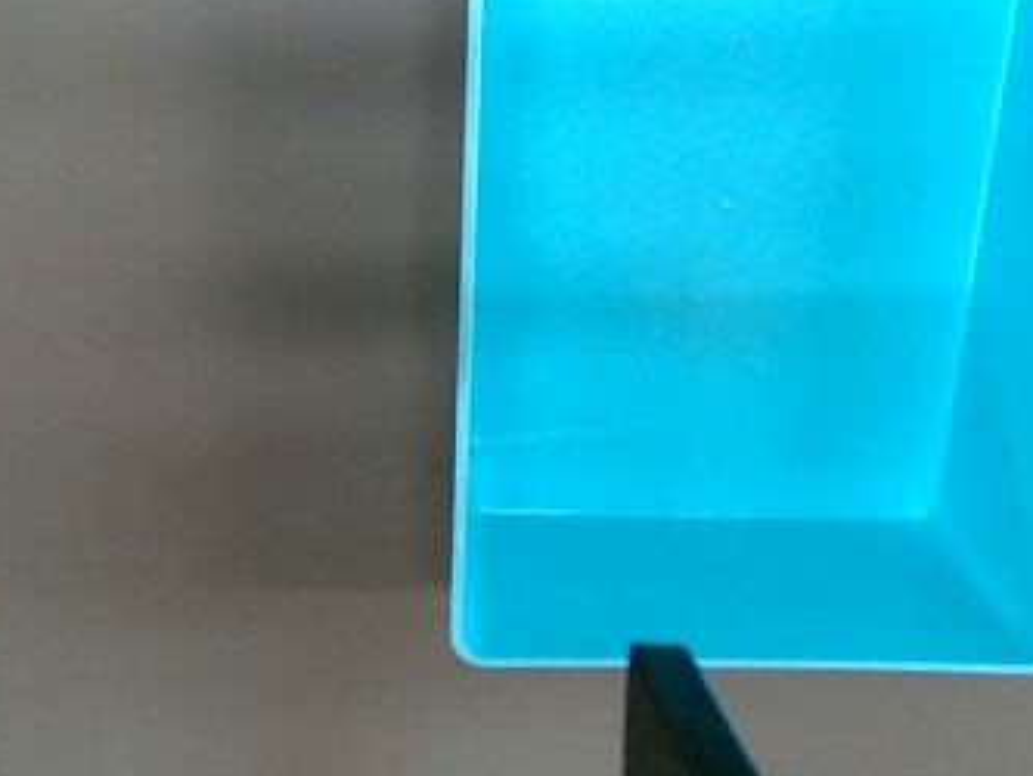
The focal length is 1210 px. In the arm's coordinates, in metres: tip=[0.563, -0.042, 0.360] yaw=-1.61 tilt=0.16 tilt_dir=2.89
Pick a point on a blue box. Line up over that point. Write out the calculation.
Blue box: at (829, 79)
Spot straight below the gripper: (357, 151)
Offset right in the picture: about 0.198 m
Offset up in the picture: about 0.030 m
Picture right, in the arm's axes = (cos(yaw), sin(yaw)) = (cos(-1.61), sin(-1.61)) = (-0.039, -0.999)
Picture up, in the arm's axes = (-sin(yaw), cos(yaw)) = (0.999, -0.039)
Move = offset right * picture right + offset up * picture up = 0.198 * (-0.039, -0.999) + 0.030 * (0.999, -0.039) = (0.022, -0.199) m
Goal = tip + move = (0.563, -0.042) + (0.022, -0.199) = (0.585, -0.241) m
Distance to move = sqrt(0.022^2 + (-0.199)^2) = 0.200 m
Lined up before the move (within 0.02 m)? 0.200 >= 0.02, so no
